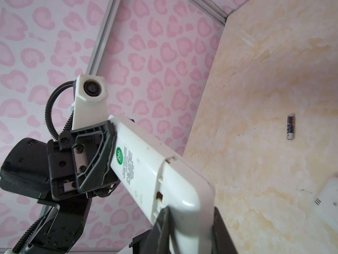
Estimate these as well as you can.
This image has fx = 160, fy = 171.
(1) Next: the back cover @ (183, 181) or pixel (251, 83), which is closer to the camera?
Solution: The back cover @ (183, 181), I think.
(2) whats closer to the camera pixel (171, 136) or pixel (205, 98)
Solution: Going with pixel (205, 98).
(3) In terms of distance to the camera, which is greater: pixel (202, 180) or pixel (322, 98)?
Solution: My answer is pixel (322, 98).
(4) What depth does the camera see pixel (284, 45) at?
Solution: Maybe 12.7 inches.
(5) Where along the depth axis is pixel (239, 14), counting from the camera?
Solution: Approximately 21.0 inches.
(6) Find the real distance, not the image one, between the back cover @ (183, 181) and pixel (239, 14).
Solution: It's about 25.4 inches.
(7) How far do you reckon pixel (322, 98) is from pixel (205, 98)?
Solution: Approximately 15.0 inches.
